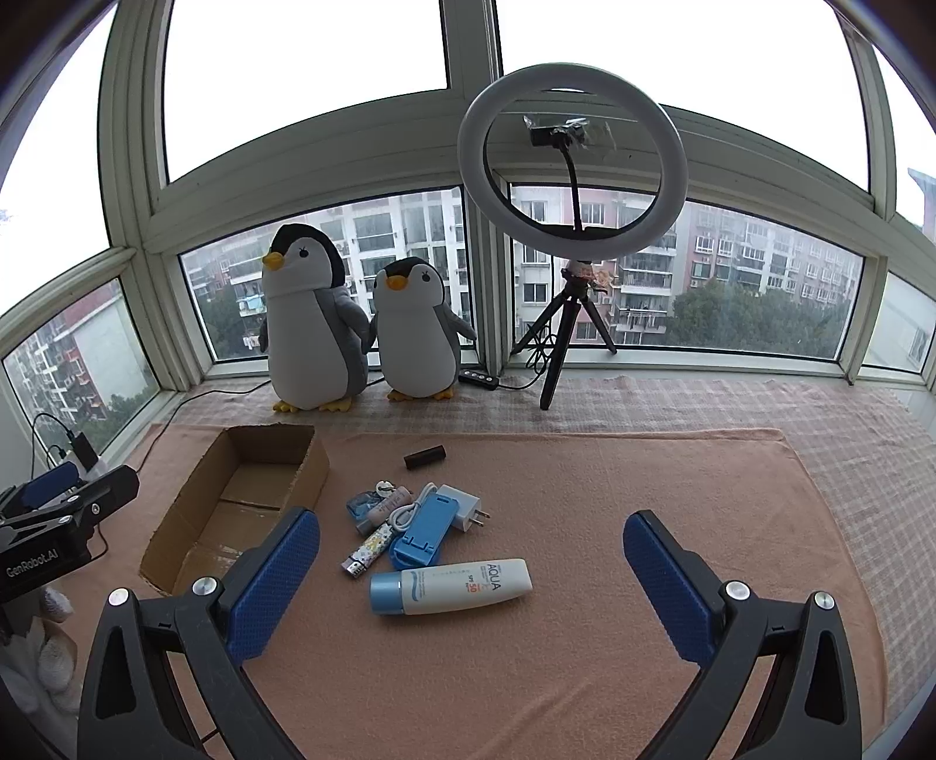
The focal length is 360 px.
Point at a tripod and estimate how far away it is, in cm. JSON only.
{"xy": [576, 289], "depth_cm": 46.7}
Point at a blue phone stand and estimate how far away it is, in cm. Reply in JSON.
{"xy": [422, 529], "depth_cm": 34.2}
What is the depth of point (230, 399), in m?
0.621
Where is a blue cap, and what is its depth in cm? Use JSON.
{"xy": [386, 593], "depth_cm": 27.8}
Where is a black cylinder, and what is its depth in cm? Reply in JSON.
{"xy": [426, 456], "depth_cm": 44.3}
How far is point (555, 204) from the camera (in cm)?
48.9
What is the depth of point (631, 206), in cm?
47.4
